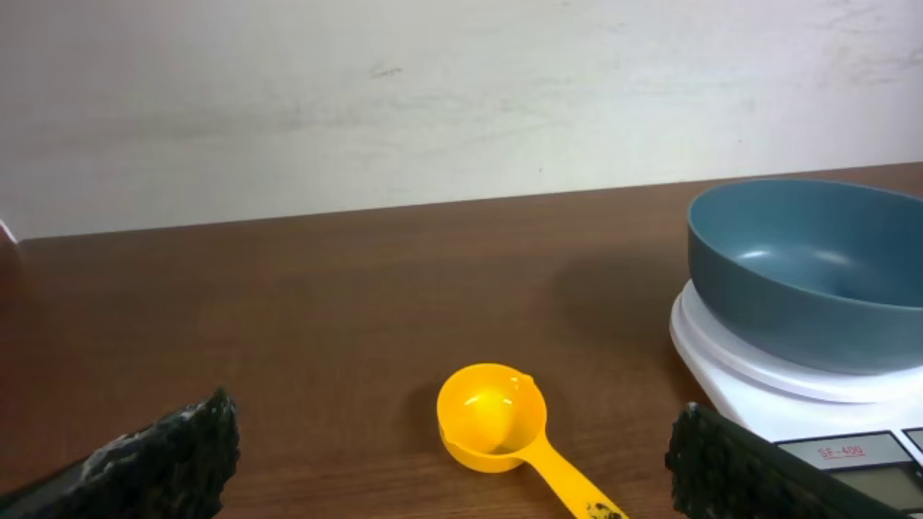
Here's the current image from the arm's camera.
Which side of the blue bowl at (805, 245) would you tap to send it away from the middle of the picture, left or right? left
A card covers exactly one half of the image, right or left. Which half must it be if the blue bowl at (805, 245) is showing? left
